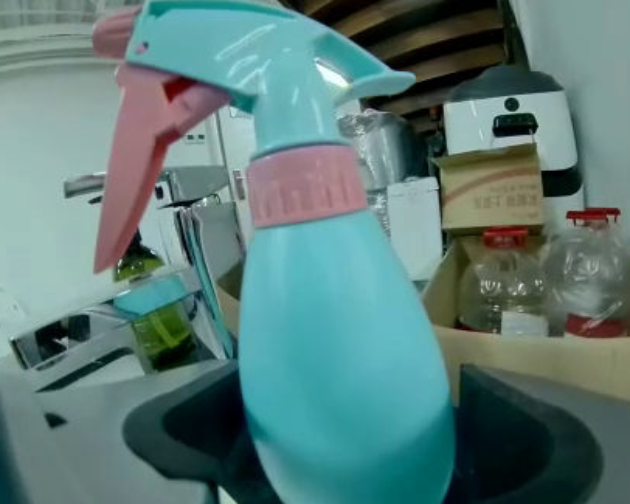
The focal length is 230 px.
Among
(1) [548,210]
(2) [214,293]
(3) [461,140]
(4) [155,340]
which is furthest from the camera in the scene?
(3) [461,140]

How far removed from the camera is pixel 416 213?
670 millimetres

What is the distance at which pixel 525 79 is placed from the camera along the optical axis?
1.673 feet

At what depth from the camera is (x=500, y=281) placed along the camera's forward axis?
45.9 cm

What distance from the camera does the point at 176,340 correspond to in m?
0.248

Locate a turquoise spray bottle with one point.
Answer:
(331, 355)

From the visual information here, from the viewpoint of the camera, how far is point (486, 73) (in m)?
0.600

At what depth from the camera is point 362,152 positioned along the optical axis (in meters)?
1.123

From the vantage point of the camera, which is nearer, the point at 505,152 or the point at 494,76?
the point at 505,152

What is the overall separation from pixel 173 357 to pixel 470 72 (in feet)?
7.012

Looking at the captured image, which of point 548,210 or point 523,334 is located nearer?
point 523,334

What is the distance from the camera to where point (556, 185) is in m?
0.540

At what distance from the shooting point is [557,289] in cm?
39.8

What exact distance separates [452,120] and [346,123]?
0.545 meters

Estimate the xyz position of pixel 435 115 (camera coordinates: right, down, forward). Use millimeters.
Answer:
(926, -1106, 1553)

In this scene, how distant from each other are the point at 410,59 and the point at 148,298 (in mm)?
2040

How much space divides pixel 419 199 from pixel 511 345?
1.667ft

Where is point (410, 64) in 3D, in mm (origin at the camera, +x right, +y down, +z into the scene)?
(678, -1454, 1410)
